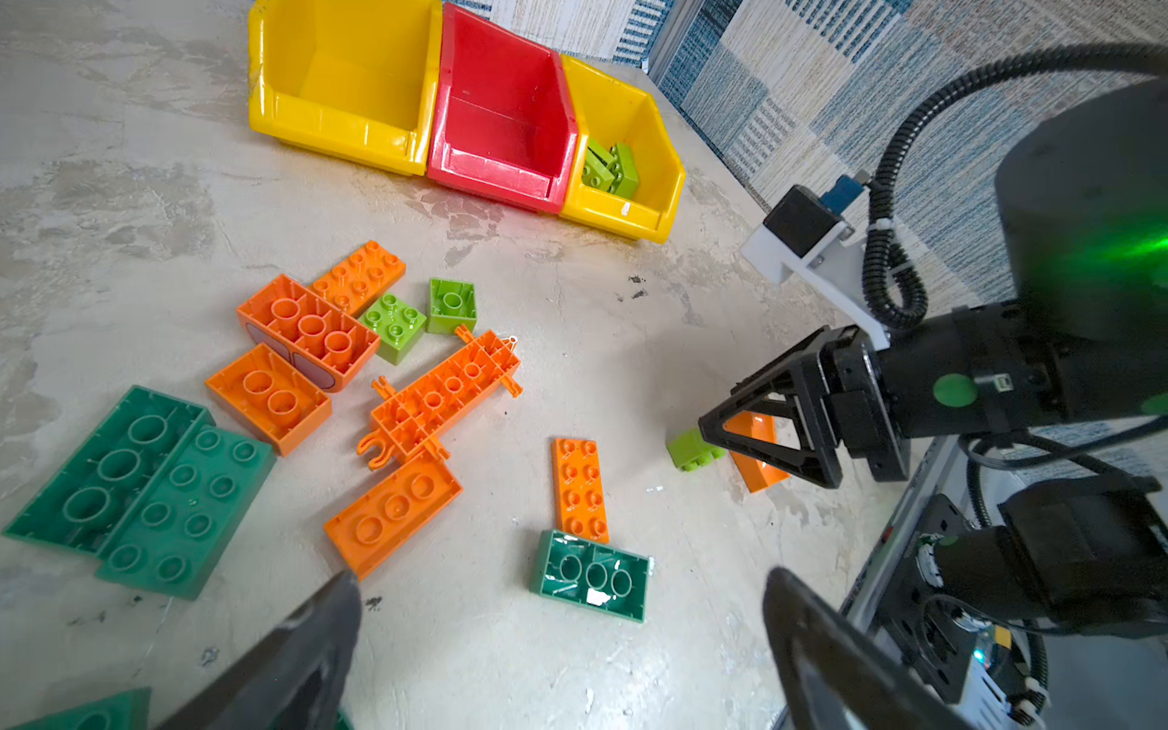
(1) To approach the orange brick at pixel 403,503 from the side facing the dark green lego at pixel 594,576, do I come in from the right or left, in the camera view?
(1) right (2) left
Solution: (1)
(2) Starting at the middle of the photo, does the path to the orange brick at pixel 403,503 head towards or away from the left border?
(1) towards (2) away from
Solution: (1)
